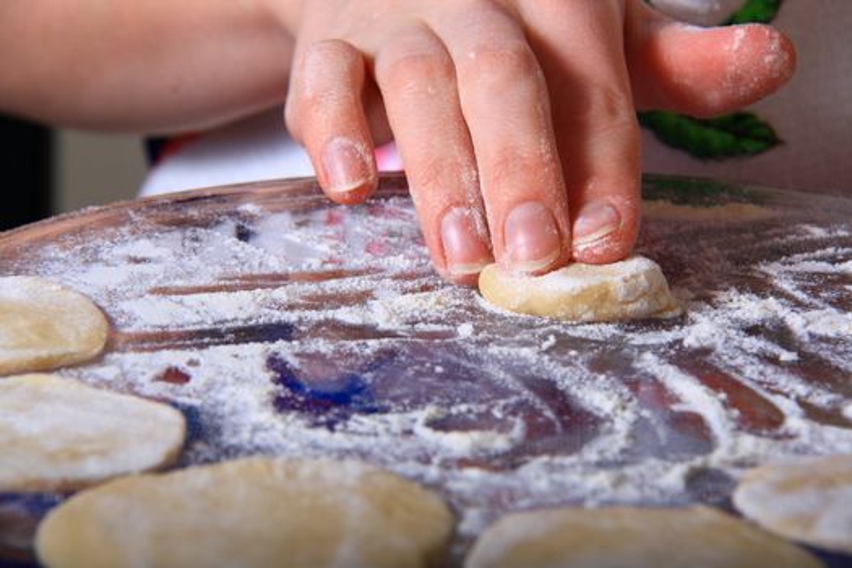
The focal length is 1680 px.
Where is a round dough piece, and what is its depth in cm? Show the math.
Position in the image: (583, 291)
Edge pixels: (479, 289), (671, 292)
Span in pixels = √((671 - 479)² + (292 - 289)²) = 192 px
Actual span ≈ 4.1 cm
Depth = focal length × actual span / span in pixels = 1680 × 4.1 / 192 = 35.9 cm
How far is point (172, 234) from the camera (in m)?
0.418
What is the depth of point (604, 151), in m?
0.384
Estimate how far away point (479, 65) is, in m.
0.383
